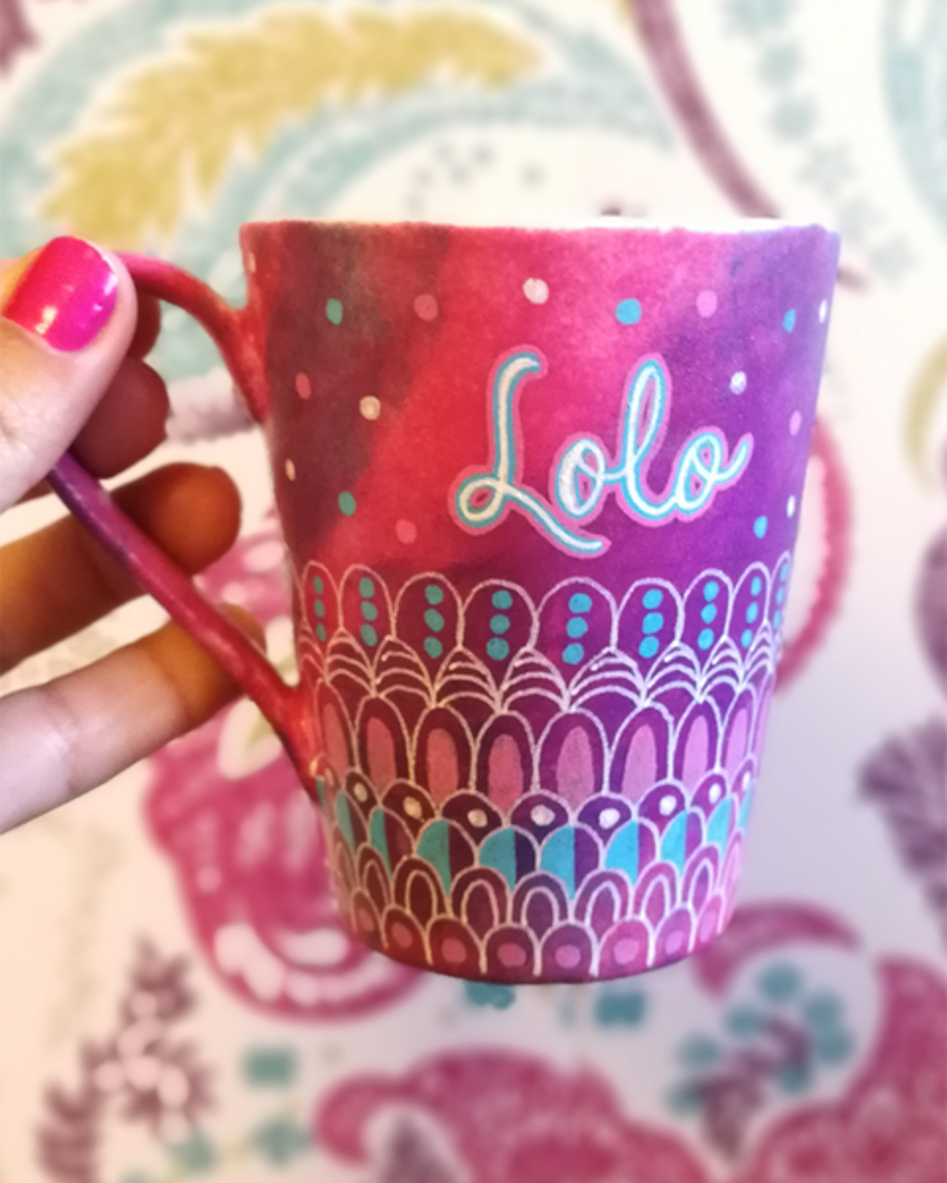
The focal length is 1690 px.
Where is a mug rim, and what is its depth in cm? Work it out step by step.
Position in the image: (567, 227)
Edges: (241, 227), (839, 233)
Apparent span = √((839 − 241)² + (233 − 227)²) = 598 px
True span ≈ 8.0 cm
Distance from the camera = focal length × true span ÷ apparent span = 1690 × 8.0 ÷ 598 = 22.6 cm
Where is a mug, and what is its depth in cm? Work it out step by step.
Position in the image: (519, 562)
Edges: (508, 231), (537, 976)
Apparent span = √((537 − 508)² + (976 − 231)²) = 746 px
True span ≈ 10.7 cm
Distance from the camera = focal length × true span ÷ apparent span = 1690 × 10.7 ÷ 746 = 24.2 cm
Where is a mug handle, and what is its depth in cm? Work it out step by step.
Position in the image: (150, 555)
Edges: (150, 259), (304, 779)
Apparent span = √((304 − 150)² + (779 − 259)²) = 542 px
True span ≈ 8.6 cm
Distance from the camera = focal length × true span ÷ apparent span = 1690 × 8.6 ÷ 542 = 26.8 cm
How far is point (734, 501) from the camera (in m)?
0.240
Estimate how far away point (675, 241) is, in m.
0.224
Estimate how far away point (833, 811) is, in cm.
35.5
